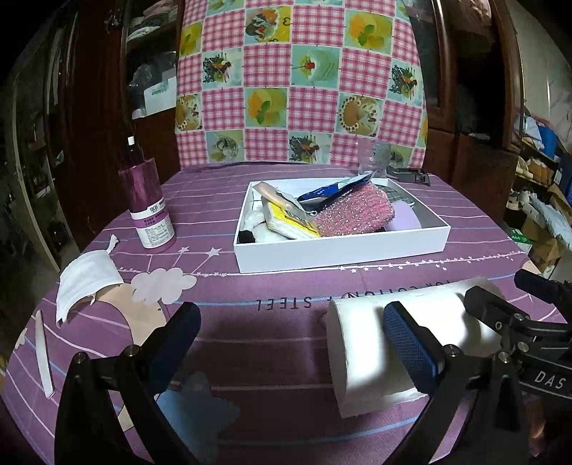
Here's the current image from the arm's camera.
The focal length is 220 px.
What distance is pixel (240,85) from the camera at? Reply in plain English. The camera is separated from pixel (240,85) by 469 millimeters.
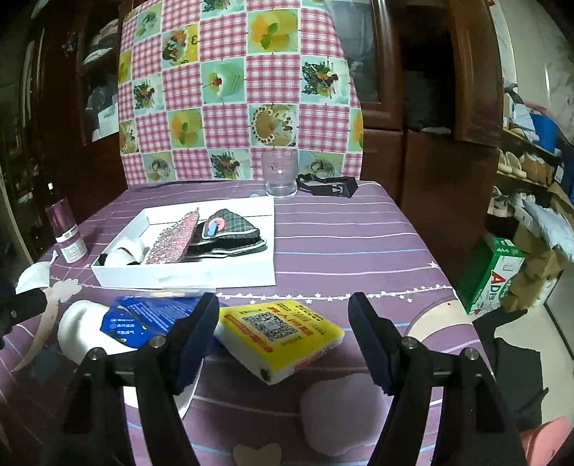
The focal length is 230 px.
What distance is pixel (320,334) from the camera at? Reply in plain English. The camera is separated from pixel (320,334) by 167 millimeters.
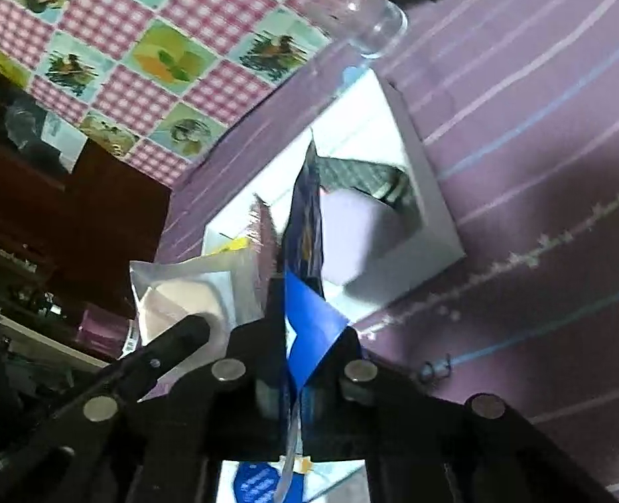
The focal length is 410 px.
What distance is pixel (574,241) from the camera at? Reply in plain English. The camera is separated from pixel (574,241) by 178 millimeters.
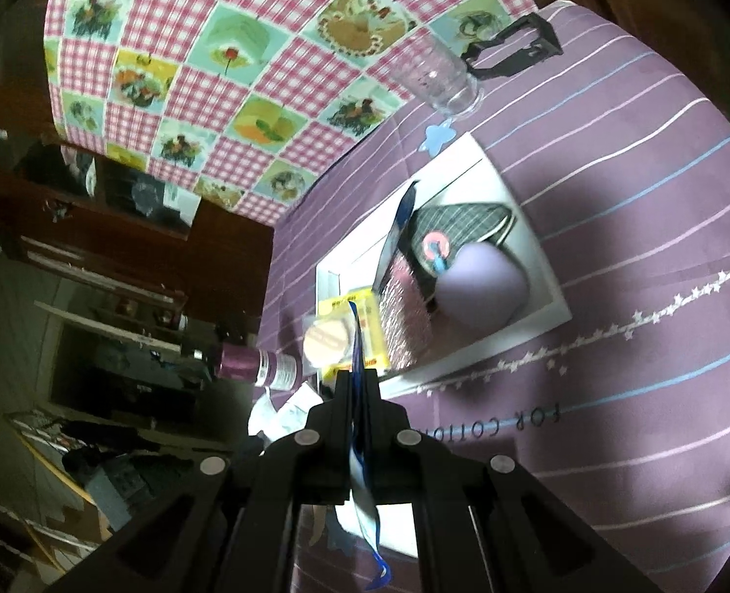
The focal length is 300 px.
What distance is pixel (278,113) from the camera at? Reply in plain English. The camera is separated from pixel (278,113) by 426 millimeters.
